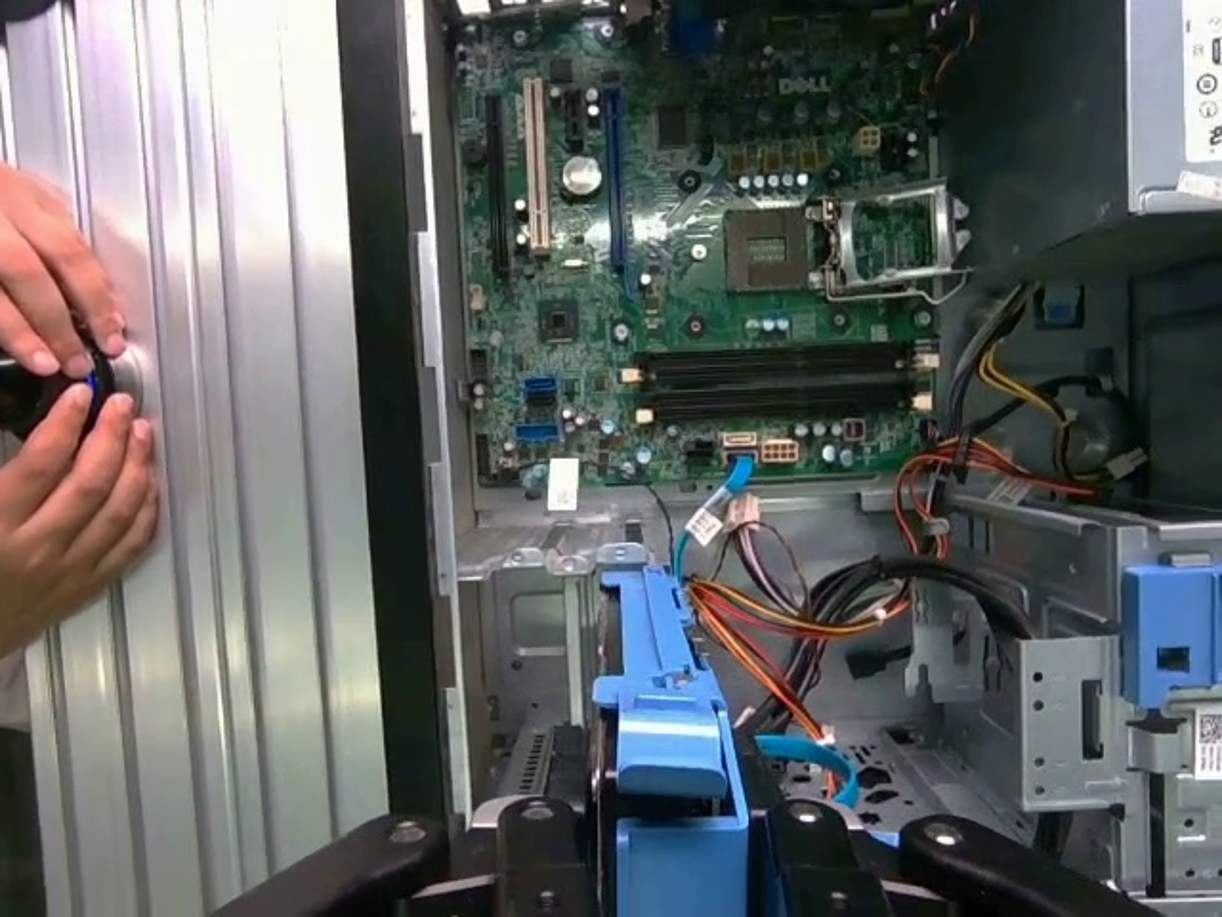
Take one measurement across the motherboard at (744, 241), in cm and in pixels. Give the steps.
Real span ≈ 24.3 cm
Edge pixels: (464, 253), (935, 233)
Apparent span = √((935 − 464)² + (253 − 233)²) = 471 px
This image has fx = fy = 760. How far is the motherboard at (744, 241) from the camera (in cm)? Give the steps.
Depth = focal length × real span / apparent span = 760 × 24.3 / 471 = 39.2 cm
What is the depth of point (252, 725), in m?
0.431
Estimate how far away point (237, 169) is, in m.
0.414
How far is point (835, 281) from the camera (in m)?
0.389
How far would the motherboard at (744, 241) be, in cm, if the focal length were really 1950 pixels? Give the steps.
Depth = focal length × real span / apparent span = 1950 × 24.3 / 471 = 100.6 cm
